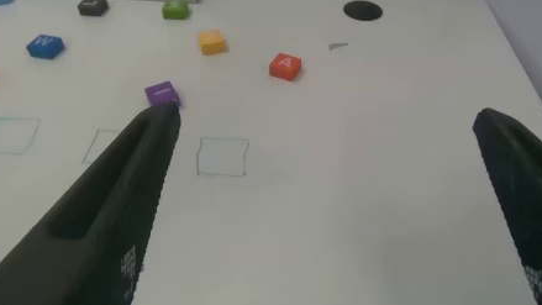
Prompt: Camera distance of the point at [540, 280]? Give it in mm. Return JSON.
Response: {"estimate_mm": 91}

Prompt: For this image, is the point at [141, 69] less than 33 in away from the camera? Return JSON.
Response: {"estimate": true}

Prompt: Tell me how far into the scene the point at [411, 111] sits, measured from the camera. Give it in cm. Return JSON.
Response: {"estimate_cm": 44.5}

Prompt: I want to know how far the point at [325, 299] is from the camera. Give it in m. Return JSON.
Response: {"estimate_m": 0.308}

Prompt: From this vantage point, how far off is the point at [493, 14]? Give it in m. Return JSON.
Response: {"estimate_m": 0.587}

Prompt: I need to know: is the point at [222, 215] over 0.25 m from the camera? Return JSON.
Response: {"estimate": true}

